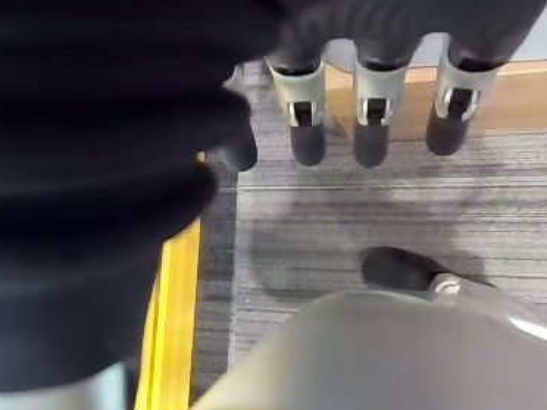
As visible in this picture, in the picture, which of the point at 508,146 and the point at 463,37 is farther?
the point at 508,146

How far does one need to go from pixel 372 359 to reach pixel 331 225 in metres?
0.502

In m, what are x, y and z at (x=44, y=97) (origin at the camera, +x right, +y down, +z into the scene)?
(-0.027, -0.013, 0.057)

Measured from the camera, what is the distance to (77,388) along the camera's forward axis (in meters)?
0.076

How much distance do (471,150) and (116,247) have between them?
57.9cm

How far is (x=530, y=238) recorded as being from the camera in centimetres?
54.2

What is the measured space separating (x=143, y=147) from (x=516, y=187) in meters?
0.575

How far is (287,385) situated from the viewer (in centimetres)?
10.6

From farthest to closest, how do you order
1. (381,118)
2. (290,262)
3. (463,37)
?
(290,262) → (381,118) → (463,37)

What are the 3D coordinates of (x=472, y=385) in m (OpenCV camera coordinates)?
(0.072, 0.065, 0.165)

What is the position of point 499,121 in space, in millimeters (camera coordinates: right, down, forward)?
(271, -101, 541)

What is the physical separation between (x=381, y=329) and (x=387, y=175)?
1.523ft

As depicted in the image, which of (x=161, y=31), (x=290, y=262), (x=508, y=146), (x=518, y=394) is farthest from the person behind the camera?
(x=290, y=262)

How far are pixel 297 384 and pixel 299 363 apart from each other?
1.1 cm

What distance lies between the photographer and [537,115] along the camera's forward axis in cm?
50.8

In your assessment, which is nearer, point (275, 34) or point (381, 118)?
point (275, 34)

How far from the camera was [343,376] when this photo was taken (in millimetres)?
122

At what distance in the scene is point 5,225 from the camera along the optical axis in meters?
0.062

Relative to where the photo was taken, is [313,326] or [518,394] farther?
[518,394]

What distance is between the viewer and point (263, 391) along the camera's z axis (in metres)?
0.101

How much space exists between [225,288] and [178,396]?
0.190 m

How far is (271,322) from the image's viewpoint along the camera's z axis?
0.662m

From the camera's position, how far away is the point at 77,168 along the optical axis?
6.3 centimetres
